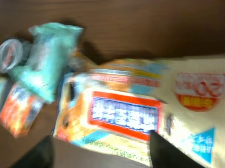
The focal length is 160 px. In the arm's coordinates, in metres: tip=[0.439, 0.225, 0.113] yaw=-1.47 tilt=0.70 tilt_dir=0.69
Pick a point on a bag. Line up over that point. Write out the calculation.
Bag: pixel (137, 114)
Spot straight below the gripper: (129, 132)
Error right in the picture ≈ 0.010 m
Error up in the picture ≈ 0.019 m
Picture right, in the arm's axes = (cos(yaw), sin(yaw)) = (cos(-1.47), sin(-1.47)) = (0.101, -0.995)
Picture up, in the arm's axes = (-sin(yaw), cos(yaw)) = (0.995, 0.101)
Move = error right × picture right + error up × picture up = 0.010 × (0.101, -0.995) + 0.019 × (0.995, 0.101) = (0.020, -0.008) m
New position = tip + move = (0.439, 0.225) + (0.020, -0.008) = (0.459, 0.217) m
Distance to move = √(0.020² + (-0.008)²) = 0.022 m
Lined up to begin with (within 0.02 m)? 0.022 ≥ 0.02, so no
